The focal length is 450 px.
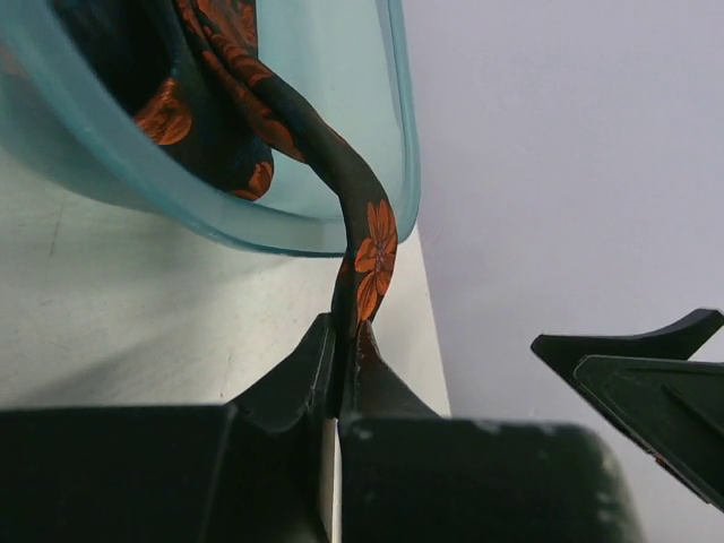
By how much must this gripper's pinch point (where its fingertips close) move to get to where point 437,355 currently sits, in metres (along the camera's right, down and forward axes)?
(0.105, 0.085, 0.424)

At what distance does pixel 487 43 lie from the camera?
52.8 centimetres

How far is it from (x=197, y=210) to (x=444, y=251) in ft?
1.72

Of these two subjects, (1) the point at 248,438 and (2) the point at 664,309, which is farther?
(2) the point at 664,309

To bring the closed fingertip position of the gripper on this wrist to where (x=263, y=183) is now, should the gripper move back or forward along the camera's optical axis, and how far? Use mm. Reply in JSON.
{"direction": "forward", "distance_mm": 51}

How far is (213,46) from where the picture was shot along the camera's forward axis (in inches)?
6.86

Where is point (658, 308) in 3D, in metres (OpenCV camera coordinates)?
(0.361, 0.038, 0.530)

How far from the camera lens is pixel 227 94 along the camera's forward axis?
0.17m

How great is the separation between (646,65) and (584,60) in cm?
6.2

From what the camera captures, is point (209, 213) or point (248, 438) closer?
point (248, 438)

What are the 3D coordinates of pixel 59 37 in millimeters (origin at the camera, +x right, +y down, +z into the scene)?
(-57, -45, 83)

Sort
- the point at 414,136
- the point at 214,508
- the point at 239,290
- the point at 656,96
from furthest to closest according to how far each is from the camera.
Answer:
the point at 656,96 → the point at 414,136 → the point at 239,290 → the point at 214,508

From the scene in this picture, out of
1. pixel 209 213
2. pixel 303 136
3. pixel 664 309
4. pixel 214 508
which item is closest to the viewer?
pixel 214 508

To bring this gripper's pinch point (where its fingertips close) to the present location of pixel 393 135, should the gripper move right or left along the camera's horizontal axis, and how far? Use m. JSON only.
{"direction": "right", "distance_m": 0.026}

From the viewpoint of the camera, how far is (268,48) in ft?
0.92

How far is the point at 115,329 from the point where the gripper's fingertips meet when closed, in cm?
8.9

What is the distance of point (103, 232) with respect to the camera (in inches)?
6.54

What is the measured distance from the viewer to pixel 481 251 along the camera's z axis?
0.59 m

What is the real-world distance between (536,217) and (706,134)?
18.9cm

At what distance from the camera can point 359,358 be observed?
104mm

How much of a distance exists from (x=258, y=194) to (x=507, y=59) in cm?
44.9

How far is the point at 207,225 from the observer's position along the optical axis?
0.361 ft

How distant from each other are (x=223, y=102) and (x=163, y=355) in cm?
10.8

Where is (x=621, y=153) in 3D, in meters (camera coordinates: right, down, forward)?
(0.300, -0.141, 0.504)

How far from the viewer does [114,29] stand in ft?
0.54

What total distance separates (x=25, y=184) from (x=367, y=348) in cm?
12.4

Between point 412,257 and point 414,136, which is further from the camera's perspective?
point 412,257
